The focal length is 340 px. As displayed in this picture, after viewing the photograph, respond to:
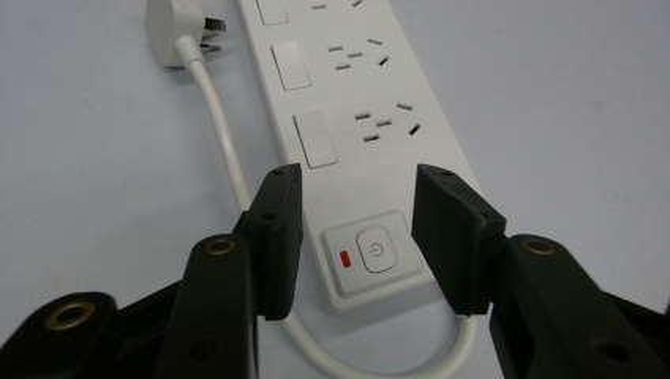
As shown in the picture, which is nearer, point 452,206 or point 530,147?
point 452,206

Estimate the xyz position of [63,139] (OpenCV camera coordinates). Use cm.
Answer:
(-13.9, -2.6, 17.4)

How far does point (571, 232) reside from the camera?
0.190m

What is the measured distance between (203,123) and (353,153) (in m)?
0.086

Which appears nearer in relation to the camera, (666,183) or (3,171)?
(3,171)

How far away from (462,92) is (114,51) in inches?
8.29

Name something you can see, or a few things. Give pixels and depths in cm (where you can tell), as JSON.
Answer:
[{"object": "power strip", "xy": [348, 119], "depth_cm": 17.0}, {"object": "cord", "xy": [225, 142]}]

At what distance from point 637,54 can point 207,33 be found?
303mm

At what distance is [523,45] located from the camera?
0.240m

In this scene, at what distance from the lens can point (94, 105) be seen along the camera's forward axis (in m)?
0.183

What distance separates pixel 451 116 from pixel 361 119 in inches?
2.78

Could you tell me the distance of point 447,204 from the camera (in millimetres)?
89

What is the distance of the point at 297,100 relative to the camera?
0.171m

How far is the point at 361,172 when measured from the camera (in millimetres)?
160

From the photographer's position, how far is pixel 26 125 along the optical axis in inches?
6.86

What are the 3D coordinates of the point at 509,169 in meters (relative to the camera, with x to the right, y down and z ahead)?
(0.102, -0.012, 0.200)

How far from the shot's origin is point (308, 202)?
15.1cm

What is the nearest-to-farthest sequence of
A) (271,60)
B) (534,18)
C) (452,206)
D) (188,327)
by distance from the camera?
(188,327), (452,206), (271,60), (534,18)
